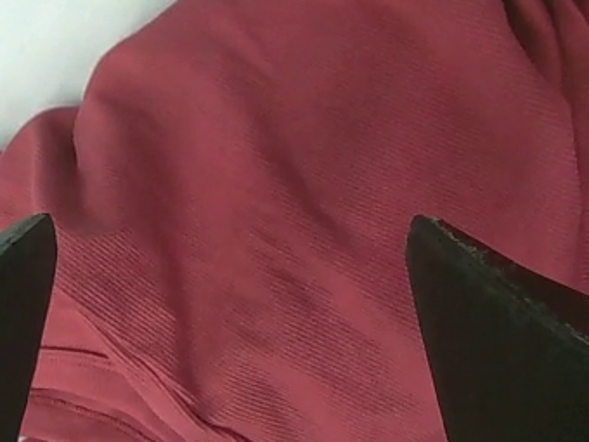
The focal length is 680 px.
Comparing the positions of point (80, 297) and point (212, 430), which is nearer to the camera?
point (80, 297)

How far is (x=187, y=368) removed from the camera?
0.244 metres

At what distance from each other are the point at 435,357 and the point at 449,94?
0.334ft

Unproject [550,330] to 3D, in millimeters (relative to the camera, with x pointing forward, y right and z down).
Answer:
(90, 32, 14)

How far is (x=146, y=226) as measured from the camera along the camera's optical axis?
23.9 centimetres

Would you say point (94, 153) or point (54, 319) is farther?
point (54, 319)

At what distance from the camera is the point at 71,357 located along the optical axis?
28.1 centimetres

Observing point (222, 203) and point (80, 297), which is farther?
point (222, 203)

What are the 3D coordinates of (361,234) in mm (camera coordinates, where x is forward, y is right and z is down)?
(233, 22, 4)

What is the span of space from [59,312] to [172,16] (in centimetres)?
13.0

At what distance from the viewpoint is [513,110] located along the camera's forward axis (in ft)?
0.675

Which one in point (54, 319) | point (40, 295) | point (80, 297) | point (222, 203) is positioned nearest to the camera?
point (40, 295)

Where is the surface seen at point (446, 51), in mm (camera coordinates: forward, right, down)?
(209, 46, -52)

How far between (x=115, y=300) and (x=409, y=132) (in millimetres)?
113

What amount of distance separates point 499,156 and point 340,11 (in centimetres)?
6.9

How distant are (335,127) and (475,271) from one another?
0.408 feet

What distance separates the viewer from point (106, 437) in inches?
11.35

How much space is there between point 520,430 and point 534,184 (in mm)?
127

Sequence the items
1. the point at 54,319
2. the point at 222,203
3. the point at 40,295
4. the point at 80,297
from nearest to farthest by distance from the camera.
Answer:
the point at 40,295, the point at 80,297, the point at 222,203, the point at 54,319

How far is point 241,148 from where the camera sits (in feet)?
0.793

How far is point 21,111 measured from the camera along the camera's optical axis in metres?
0.298

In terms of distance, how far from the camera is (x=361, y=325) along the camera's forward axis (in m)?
0.239

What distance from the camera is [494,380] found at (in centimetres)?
10.7
